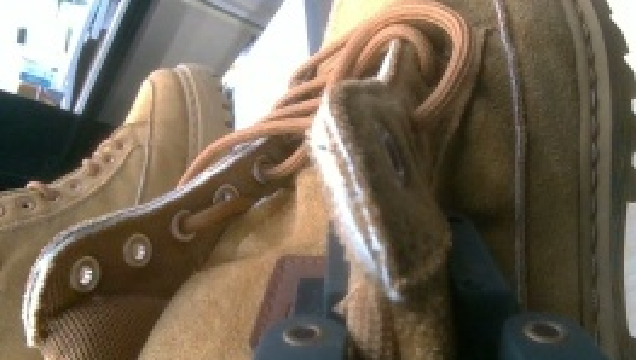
Question: Quick one: depth of the spot at (x=15, y=131)? Tell me briefly.
Answer: Approximately 1.43 meters.

Question: If you stretched a string from the spot at (x=436, y=175) straight to the spot at (x=37, y=131), how long would it be? Tell me briefly.
Answer: Estimated: 1.54 meters.

Question: Tell me the distance between the camera and the spot at (x=37, y=131). Tell me briefly.
Answer: Roughly 1.44 meters from the viewpoint.

Question: How far is the spot at (x=105, y=126) from me, looking through this camera? Tell me briefly.
Answer: Roughly 1.44 meters.

Question: How far is the spot at (x=559, y=184) from where the picture was taken? Tell me briefly.
Answer: Approximately 0.11 meters.

Question: How far apart, point to point, are the spot at (x=557, y=279) and the spot at (x=105, y=126)? Tell me briefly.
Answer: Approximately 1.48 meters.

Question: Farther one, the spot at (x=436, y=175) or the spot at (x=243, y=32)? Answer in a sentence.
Answer: The spot at (x=243, y=32), it's more distant.

